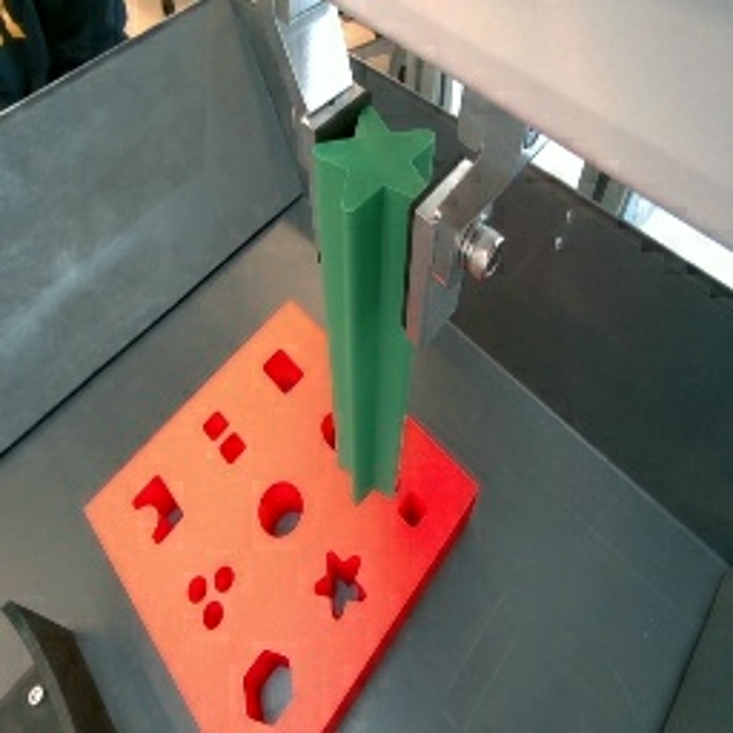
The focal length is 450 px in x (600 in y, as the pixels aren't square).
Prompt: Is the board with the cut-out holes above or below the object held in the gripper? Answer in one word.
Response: Below

Prompt: Depth of point (244, 324) from the viewer?
Response: About 19.8 in.

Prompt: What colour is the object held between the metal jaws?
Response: The object held between the jaws is green.

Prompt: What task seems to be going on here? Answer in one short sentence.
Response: The gripper seems to be fitting a star-shaped peg into the matching hole in a board.

Prompt: Quick sanity check: the peg @ (367, 316) more than 3 in out from the camera? Yes or no?
Response: Yes.

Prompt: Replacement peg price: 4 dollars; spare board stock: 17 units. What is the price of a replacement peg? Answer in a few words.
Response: 4 dollars

